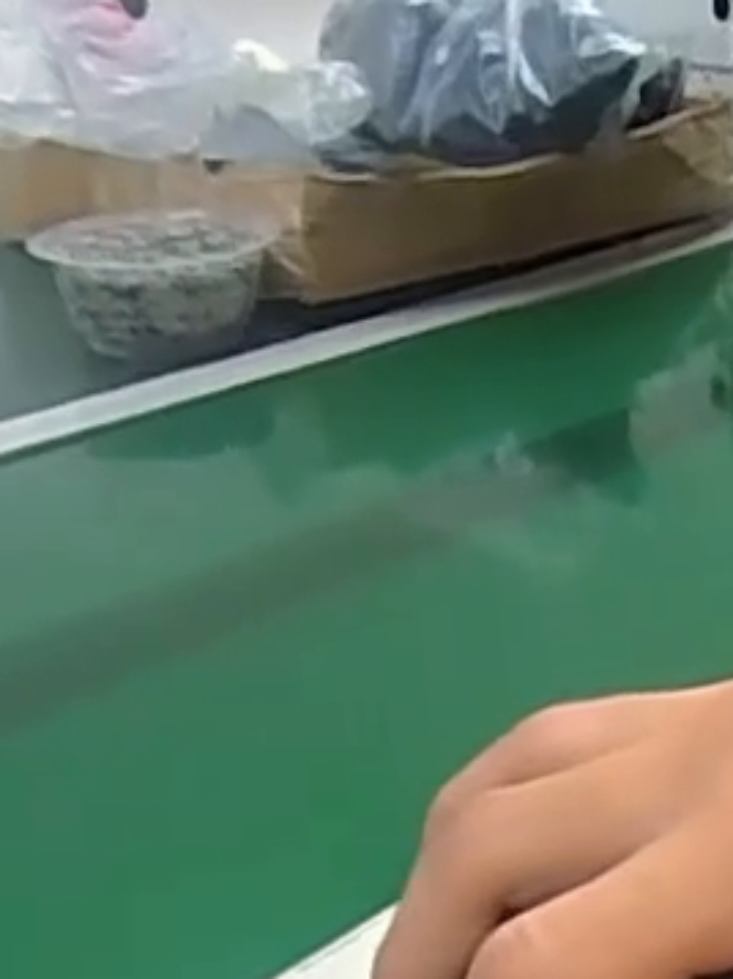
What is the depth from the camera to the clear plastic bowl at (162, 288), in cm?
101.2
